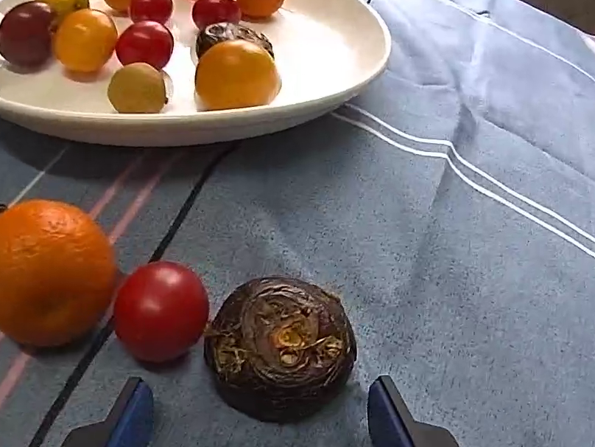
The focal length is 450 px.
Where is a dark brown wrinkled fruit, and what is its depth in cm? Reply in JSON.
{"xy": [278, 349], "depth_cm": 12.4}
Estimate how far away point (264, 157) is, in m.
0.199
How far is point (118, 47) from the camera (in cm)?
20.8
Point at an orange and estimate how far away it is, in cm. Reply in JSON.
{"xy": [45, 265], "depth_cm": 11.4}
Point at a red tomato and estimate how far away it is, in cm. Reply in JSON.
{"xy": [159, 309], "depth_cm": 12.5}
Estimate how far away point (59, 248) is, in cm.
11.6
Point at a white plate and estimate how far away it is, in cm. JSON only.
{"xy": [331, 46], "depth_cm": 25.9}
